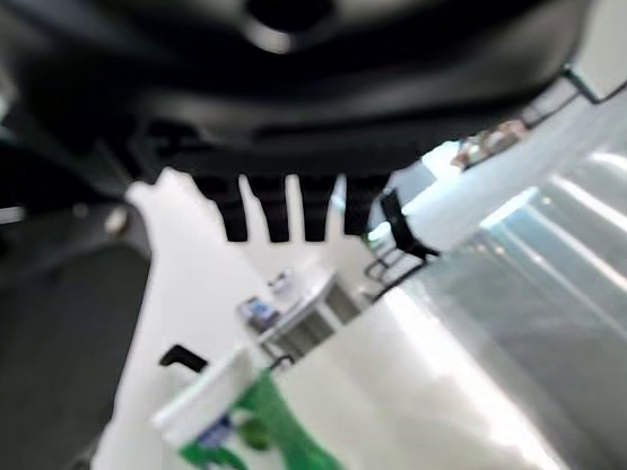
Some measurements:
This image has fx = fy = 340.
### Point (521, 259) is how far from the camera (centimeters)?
approx. 25.2 centimeters

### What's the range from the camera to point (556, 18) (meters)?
approx. 0.046 meters

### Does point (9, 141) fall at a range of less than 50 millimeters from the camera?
no

